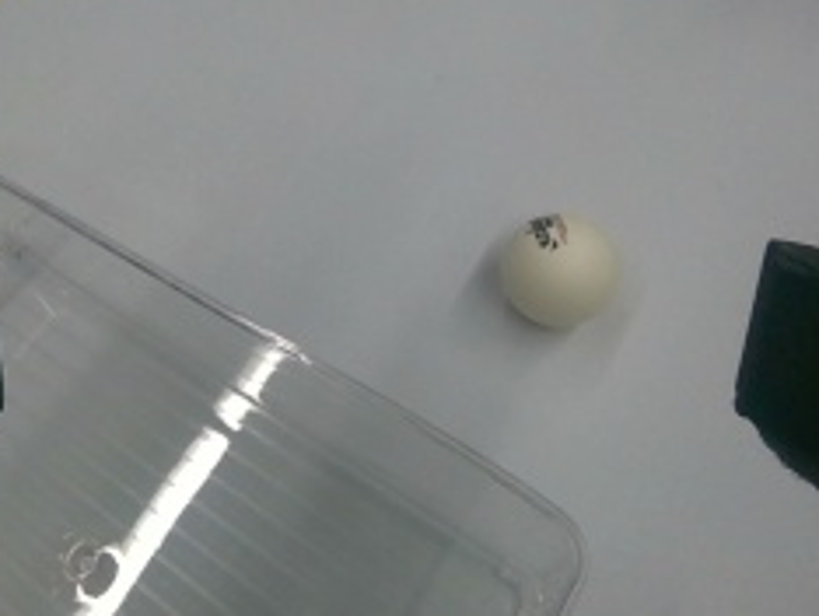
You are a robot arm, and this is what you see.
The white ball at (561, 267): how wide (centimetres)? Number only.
3.6
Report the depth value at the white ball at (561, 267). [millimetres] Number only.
258
